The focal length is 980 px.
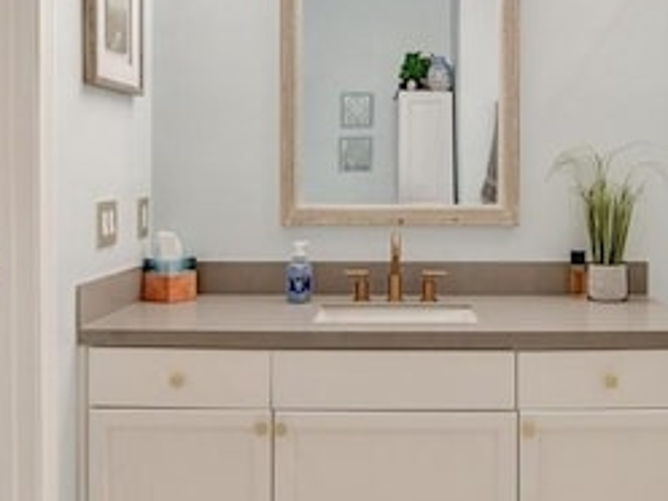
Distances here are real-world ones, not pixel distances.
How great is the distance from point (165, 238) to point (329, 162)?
52 centimetres

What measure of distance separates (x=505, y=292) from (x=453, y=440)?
0.71 metres

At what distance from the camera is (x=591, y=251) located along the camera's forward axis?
2764 millimetres

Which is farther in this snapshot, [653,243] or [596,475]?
[653,243]

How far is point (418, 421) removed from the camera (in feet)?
7.33

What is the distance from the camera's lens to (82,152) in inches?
89.6

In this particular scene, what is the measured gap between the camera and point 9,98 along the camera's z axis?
1.99 metres

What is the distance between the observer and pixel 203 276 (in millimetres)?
2882

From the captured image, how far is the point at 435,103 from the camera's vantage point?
2.77 metres

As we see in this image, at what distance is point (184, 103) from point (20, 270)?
988 millimetres

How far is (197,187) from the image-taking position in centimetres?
289

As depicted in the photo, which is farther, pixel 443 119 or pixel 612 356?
pixel 443 119

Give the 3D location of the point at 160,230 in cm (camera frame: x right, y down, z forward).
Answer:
(-50, -6, 290)

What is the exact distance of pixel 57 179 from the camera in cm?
211

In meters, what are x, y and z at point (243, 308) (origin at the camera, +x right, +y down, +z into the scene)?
(-0.23, 0.15, 2.62)

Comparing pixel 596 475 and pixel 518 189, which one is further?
pixel 518 189

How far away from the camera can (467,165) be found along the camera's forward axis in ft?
9.19

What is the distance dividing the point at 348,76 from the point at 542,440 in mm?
1176

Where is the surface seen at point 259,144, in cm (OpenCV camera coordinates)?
(-21, -31, 287)

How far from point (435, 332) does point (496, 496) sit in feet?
1.30

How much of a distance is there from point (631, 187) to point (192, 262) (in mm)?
1281
